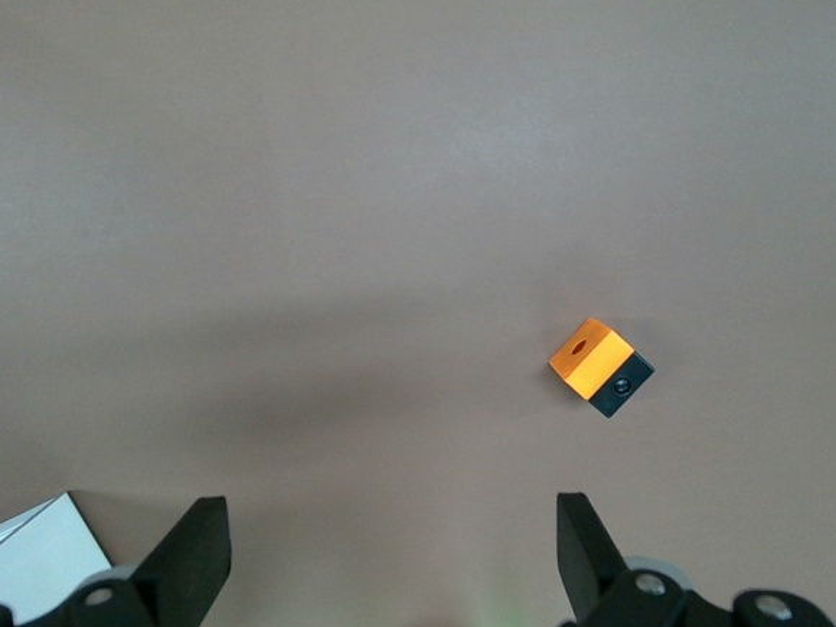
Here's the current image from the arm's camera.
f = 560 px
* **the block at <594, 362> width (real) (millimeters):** 87
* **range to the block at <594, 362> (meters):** 0.564
